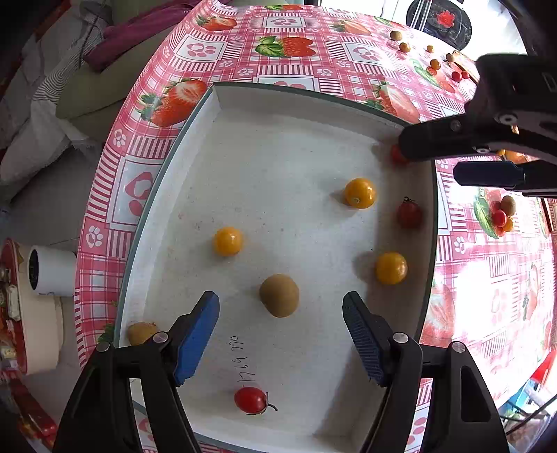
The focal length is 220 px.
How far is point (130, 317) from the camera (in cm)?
13.1
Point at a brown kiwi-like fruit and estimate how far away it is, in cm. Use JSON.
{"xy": [279, 296], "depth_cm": 13.8}
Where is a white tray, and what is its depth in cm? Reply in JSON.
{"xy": [264, 97], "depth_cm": 16.9}
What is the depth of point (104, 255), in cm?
14.1
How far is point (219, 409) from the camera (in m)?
0.132
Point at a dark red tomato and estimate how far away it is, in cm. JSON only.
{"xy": [409, 214], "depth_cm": 15.0}
